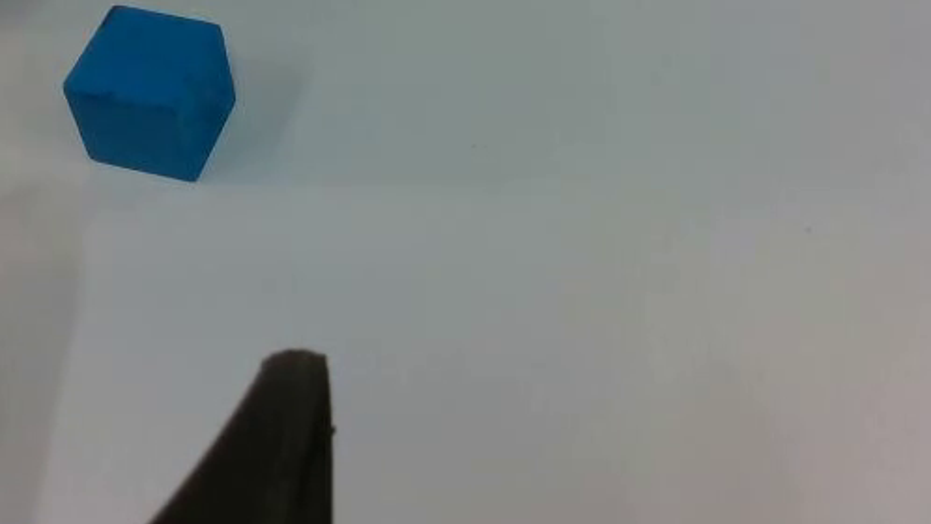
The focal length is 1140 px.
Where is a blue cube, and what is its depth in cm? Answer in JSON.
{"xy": [152, 92], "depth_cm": 44.9}
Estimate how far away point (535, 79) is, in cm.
50.9
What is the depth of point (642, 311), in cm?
43.1
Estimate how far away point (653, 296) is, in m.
0.43
